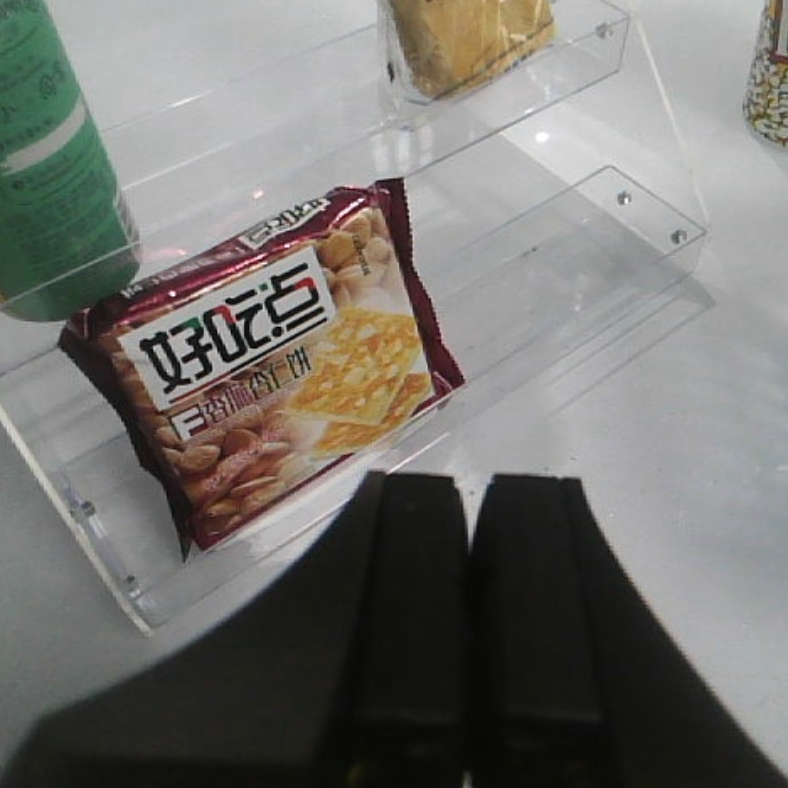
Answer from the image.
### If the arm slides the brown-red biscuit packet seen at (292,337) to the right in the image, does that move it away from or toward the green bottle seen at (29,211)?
away from

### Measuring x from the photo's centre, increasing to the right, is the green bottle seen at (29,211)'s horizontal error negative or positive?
negative

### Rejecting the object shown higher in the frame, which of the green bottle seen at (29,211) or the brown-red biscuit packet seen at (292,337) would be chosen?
the brown-red biscuit packet

